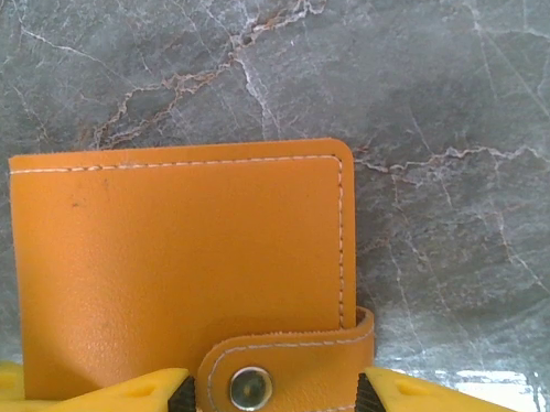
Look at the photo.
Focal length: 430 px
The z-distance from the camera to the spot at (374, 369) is 9 cm.
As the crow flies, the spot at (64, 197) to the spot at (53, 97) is 6 cm.
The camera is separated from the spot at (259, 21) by 11 cm.
